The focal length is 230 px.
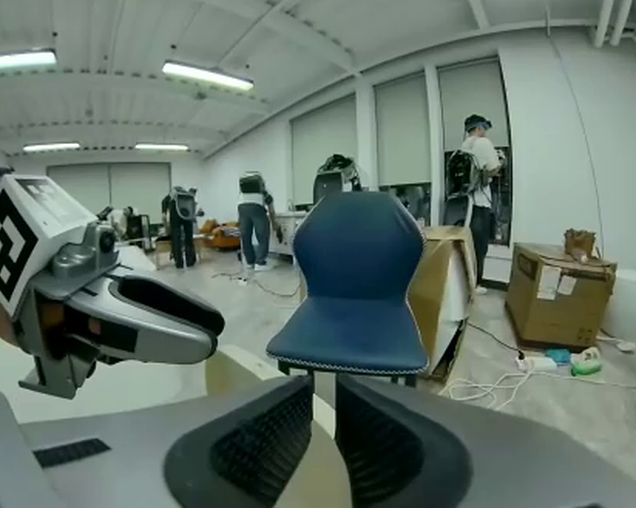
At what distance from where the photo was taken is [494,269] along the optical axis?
6.966ft

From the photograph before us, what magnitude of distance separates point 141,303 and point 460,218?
92.03 inches

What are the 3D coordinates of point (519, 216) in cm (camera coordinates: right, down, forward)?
(200.5, -38.6, 189.7)

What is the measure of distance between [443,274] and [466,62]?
285.8 centimetres

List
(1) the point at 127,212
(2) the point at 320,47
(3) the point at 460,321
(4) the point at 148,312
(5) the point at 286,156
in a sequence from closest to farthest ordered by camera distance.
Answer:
(4) the point at 148,312 < (3) the point at 460,321 < (2) the point at 320,47 < (5) the point at 286,156 < (1) the point at 127,212

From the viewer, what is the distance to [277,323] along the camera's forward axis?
1654mm

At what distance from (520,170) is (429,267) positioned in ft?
6.786

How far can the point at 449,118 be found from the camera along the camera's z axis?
2298 mm

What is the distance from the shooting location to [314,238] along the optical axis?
2.796 feet

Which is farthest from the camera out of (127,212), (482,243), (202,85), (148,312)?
(127,212)

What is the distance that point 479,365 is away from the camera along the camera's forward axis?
995 mm

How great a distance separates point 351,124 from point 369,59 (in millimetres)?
947

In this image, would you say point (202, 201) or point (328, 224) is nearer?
point (328, 224)

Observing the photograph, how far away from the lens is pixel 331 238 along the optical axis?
84.9cm

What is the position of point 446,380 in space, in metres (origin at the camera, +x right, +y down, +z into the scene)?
(0.599, 0.586, 0.922)

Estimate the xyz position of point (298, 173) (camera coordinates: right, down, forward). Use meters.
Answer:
(-0.350, -1.457, 4.126)

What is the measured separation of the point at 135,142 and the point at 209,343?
259.45 inches

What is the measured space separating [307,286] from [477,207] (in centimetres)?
182.0

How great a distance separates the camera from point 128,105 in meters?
3.094

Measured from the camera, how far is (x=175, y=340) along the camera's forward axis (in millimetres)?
136

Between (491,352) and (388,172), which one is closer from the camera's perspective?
(491,352)

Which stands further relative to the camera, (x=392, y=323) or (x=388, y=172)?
(x=388, y=172)

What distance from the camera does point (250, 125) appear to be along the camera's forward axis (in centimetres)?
447.3
